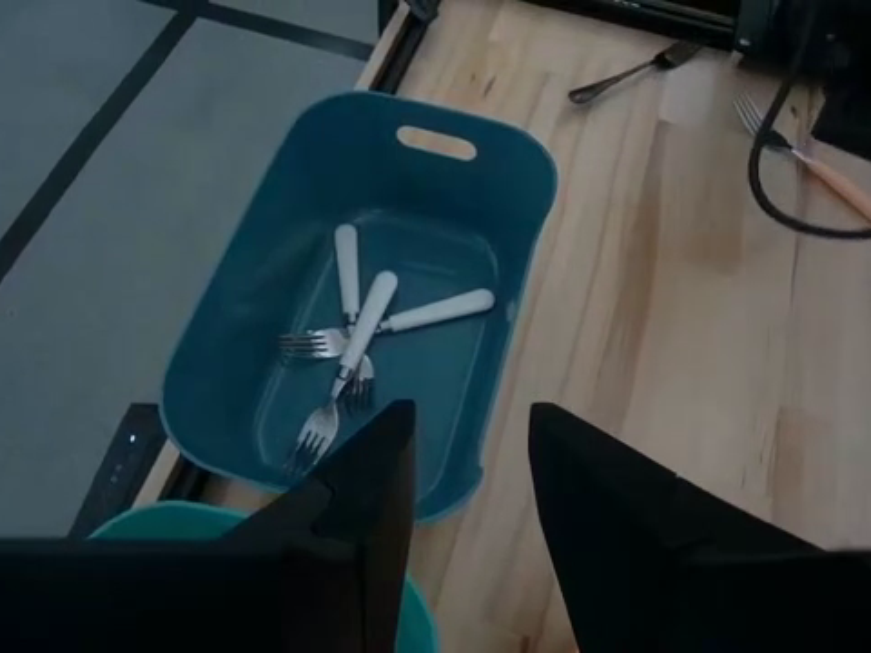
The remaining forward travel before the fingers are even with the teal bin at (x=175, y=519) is 15.5 cm.
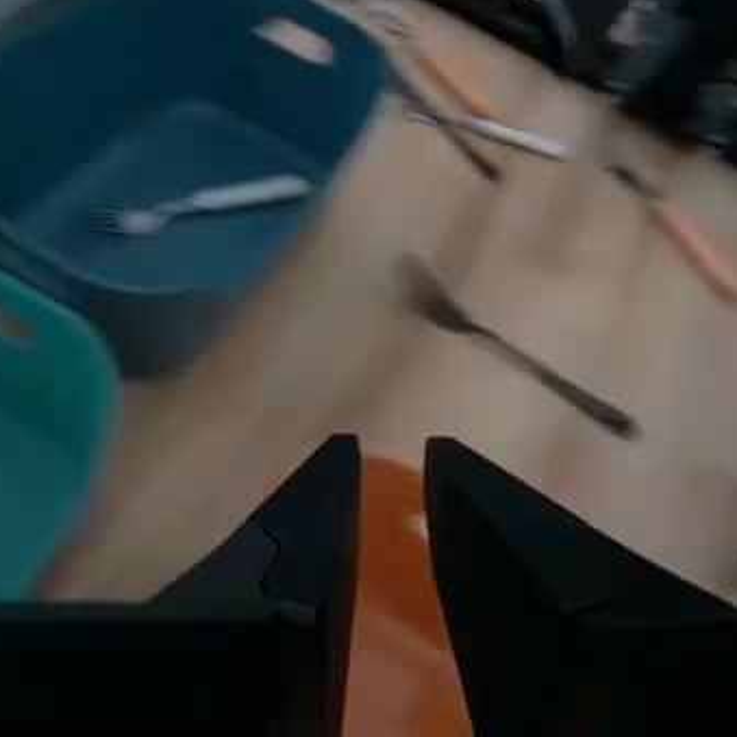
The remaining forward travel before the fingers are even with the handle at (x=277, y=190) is 43.8 cm.
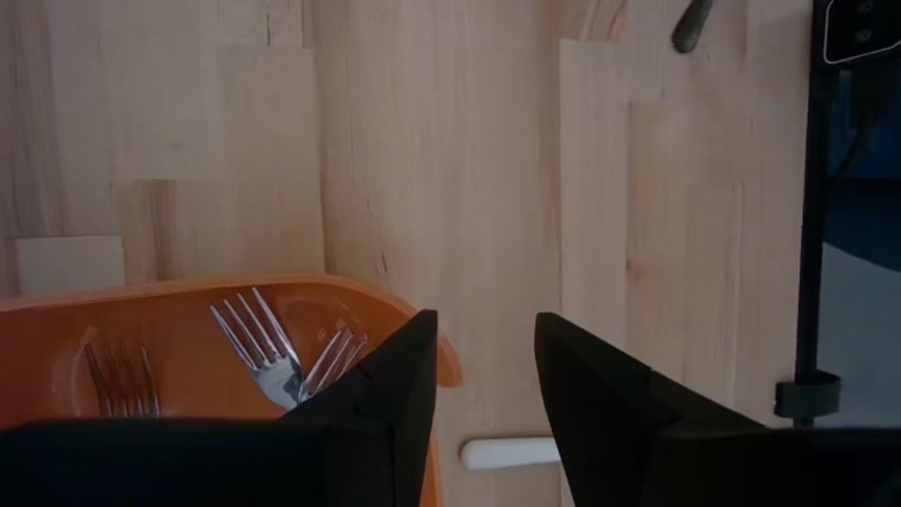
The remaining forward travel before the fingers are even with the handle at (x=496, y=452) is 12.1 cm.
